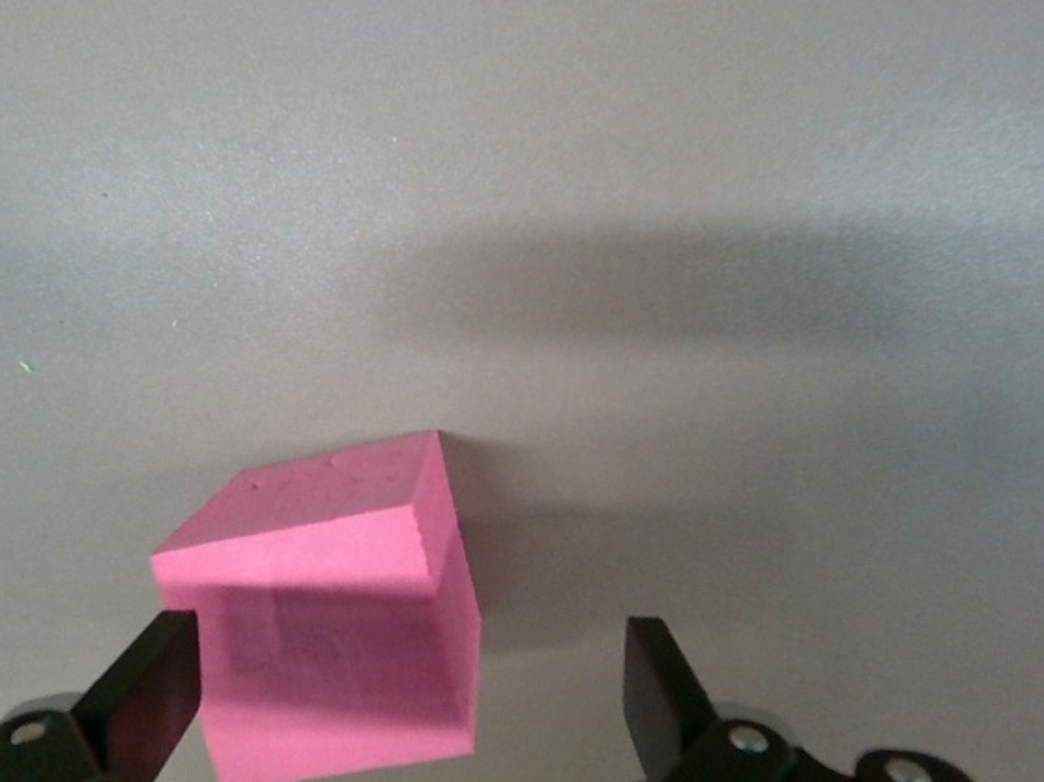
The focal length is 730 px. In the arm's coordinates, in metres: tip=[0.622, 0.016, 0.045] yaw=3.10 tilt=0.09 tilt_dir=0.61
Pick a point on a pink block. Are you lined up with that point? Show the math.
Pink block: at (322, 569)
Spot straight below the gripper: (413, 654)
Gap right in the image ≈ -0.017 m
Gap up in the image ≈ 0.023 m
Image right, in the arm's axes = (cos(yaw), sin(yaw)) = (cos(3.10), sin(3.10)) = (-0.999, 0.042)
Image up, in the arm's axes = (-sin(yaw), cos(yaw)) = (-0.042, -0.999)
Move = gap right × image right + gap up × image up = -0.017 × (-0.999, 0.042) + 0.023 × (-0.042, -0.999) = (0.016, -0.024) m
New position = tip + move = (0.622, 0.016) + (0.016, -0.024) = (0.638, -0.008) m
Length of the move = √(0.016² + (-0.024)²) = 0.029 m
Lined up (within 0.02 m)? 0.029 ≥ 0.02, so no
